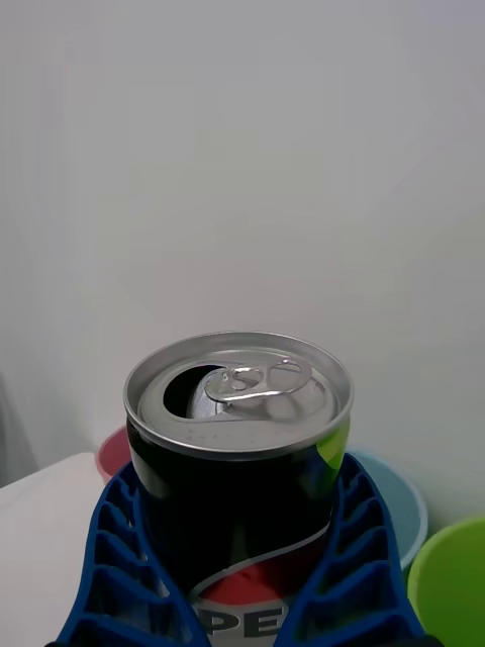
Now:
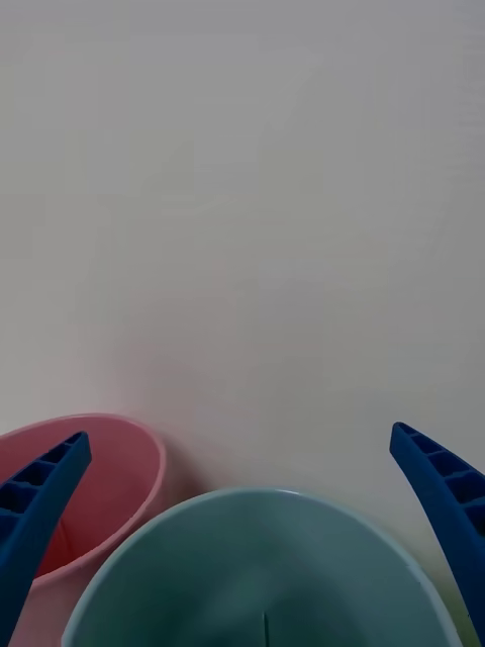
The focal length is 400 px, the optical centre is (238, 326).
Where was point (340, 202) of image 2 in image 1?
[360, 262]
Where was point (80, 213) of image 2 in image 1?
[201, 271]
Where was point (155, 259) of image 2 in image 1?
[249, 298]
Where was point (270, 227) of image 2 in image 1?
[320, 278]
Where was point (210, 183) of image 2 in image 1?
[284, 252]
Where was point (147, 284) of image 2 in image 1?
[243, 315]
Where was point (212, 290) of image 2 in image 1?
[286, 317]
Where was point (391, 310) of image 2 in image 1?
[394, 325]
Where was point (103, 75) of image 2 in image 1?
[221, 191]
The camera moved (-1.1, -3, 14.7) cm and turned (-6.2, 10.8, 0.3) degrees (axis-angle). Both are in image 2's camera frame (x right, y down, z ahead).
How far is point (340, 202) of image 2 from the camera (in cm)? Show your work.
Match in image 1: (360, 262)
Lens distortion: small
With the camera's turn undone = (360, 262) rotated by (6.2, -10.8, -0.3) degrees = (283, 219)
Shift in x = 283 - 340 = -57 px
Pixels from centre = 283 - 238 = 45 px
Depth = (focal length * move right - pixels from centre * move ahead) / shift = (400 * (-1.1) - 45 * 14.7) / (-57) = (-440 - 661.5) / (-57) = -1101.5 / (-57) = 19.3 cm
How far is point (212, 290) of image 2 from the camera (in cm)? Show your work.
Match in image 1: (286, 317)
Lens distortion: small
With the camera's turn undone = (286, 317) rotated by (6.2, -10.8, -0.3) degrees = (210, 273)
Shift in y = 273 - 290 = -17 px
Pixels from centre = 273 - 326 = -53 px
Depth = (focal length * move down - pixels from centre * move ahead) / shift = (400 * (-3) - (-53) * 14.7) / (-17) = (-1200 - (-779.1)) / (-17) = -420.9 / (-17) = 24.8 cm
